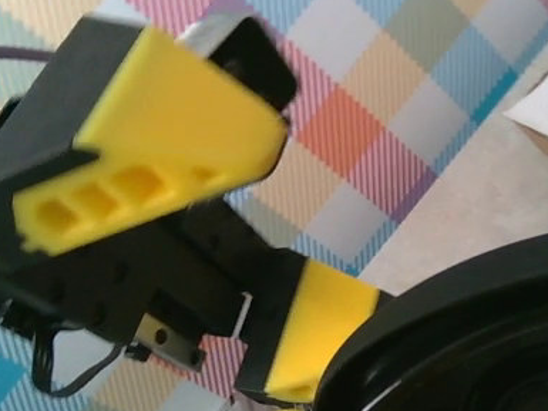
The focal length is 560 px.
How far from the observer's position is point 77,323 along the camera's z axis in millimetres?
171

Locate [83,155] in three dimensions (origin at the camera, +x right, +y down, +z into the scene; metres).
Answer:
(-0.038, -0.010, 0.116)

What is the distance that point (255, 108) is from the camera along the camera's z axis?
125 mm

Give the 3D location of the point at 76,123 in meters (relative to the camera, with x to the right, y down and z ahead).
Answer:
(-0.040, -0.017, 0.119)

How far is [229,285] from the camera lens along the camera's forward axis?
22.7cm

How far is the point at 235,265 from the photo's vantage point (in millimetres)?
225

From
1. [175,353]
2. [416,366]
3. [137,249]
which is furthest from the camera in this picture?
[175,353]

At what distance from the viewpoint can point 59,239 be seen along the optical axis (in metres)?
0.14

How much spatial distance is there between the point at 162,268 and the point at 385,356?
0.14 m

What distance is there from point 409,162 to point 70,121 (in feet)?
2.19

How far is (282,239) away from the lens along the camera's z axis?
73.9 cm

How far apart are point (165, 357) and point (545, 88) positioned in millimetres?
459

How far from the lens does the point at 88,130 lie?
4.52 inches

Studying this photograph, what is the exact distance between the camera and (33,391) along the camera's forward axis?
0.72 meters

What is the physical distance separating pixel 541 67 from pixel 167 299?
2.001 feet

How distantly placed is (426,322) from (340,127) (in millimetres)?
658

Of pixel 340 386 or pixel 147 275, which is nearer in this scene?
pixel 340 386

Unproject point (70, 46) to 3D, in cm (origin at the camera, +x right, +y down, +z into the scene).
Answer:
(-5.0, -3.9, 14.4)

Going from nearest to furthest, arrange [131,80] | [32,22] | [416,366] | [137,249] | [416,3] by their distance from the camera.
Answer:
[416,366] → [131,80] → [137,249] → [32,22] → [416,3]

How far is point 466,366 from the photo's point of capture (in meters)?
0.09

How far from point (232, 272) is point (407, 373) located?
15.6 cm

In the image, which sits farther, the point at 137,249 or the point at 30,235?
the point at 137,249
